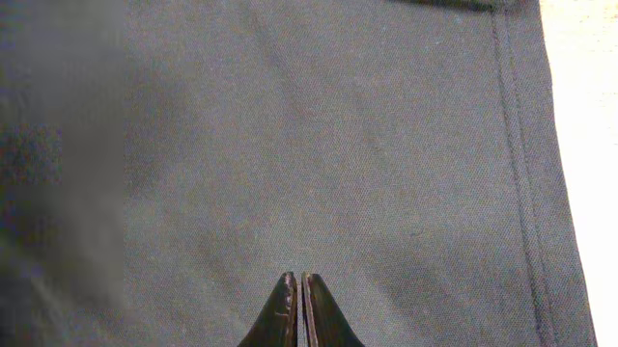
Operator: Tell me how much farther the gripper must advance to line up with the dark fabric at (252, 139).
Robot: 7.2 centimetres
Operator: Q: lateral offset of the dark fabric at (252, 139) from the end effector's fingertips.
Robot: left by 2.6 centimetres
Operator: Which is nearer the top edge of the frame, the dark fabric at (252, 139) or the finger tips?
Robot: the dark fabric at (252, 139)
